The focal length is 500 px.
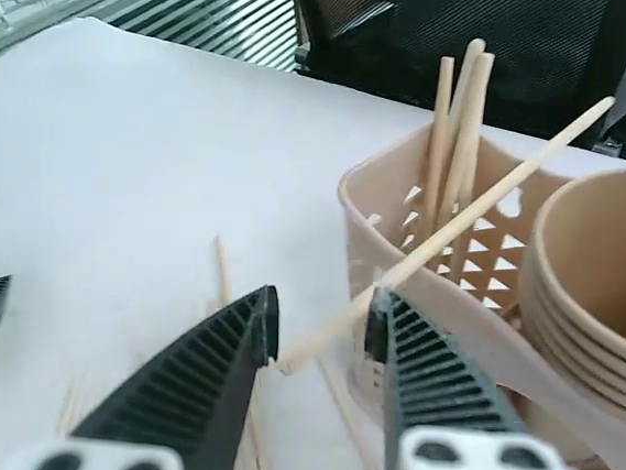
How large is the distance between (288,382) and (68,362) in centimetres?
15.0

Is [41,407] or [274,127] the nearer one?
[41,407]

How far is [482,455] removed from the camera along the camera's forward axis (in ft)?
0.252

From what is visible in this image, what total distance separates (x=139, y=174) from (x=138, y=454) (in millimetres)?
446

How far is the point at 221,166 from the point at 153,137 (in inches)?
3.96

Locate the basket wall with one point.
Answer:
(472, 254)

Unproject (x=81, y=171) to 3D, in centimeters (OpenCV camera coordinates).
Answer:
(-23.3, -6.4, 49.7)

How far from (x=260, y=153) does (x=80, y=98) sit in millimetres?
261

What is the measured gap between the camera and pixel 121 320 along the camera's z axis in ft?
1.174

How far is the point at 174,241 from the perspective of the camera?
0.415 m

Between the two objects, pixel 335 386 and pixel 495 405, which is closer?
pixel 495 405

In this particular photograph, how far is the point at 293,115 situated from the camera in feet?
1.779

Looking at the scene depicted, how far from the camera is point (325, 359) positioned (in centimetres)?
32.6

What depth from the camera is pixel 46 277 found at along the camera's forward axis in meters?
0.393

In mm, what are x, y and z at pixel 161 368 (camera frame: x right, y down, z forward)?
(-30, 26, 99)

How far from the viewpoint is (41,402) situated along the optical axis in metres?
0.315

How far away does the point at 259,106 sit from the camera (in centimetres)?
55.9

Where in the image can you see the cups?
(600, 263)

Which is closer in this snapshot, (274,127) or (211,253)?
(211,253)
